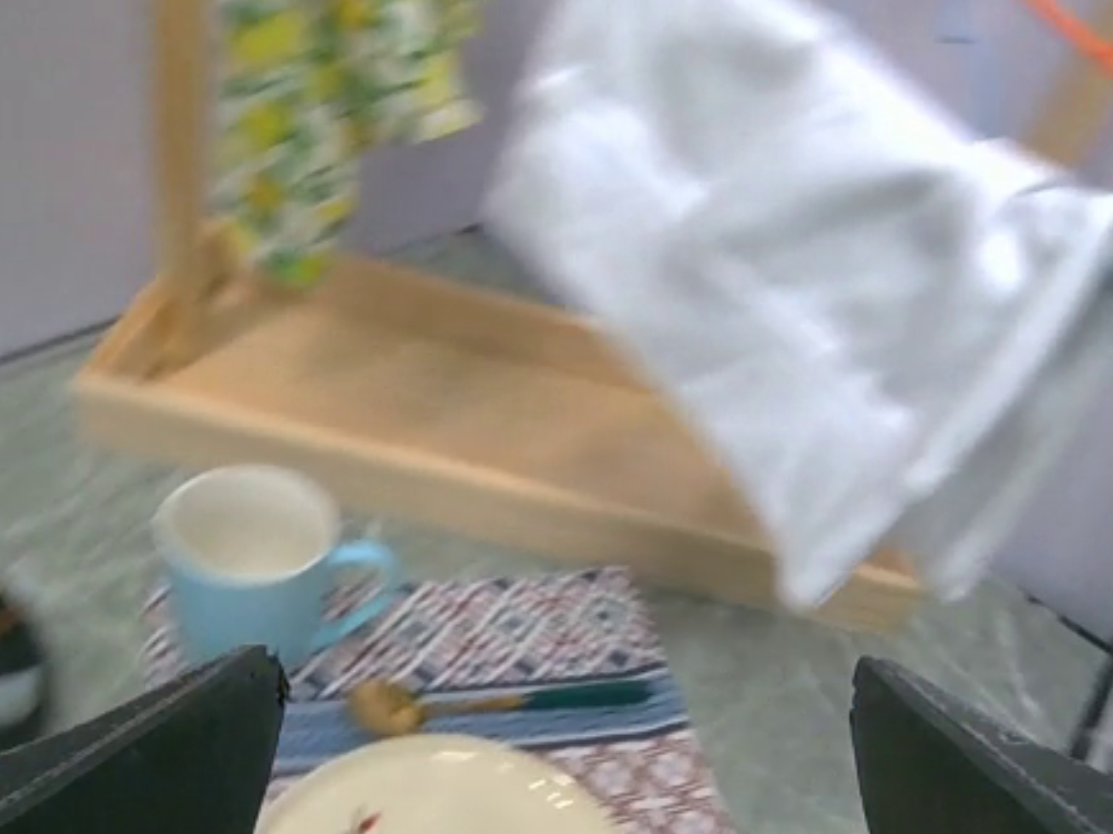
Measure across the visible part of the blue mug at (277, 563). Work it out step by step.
Actual size ≈ 10.8 cm
Endpoints: (253, 467), (303, 661)
Size in pixels = √((303 - 253)² + (661 - 467)²) = 200 px
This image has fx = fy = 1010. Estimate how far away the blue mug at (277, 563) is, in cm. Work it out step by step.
Distance = focal length · actual size / size in pixels = 1010 · 10.8 / 200 = 54.5 cm
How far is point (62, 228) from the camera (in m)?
0.68
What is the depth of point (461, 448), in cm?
74.4
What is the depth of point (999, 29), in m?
0.68
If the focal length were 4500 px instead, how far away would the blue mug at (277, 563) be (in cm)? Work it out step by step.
Distance = focal length · actual size / size in pixels = 4500 · 10.8 / 200 = 243.0 cm
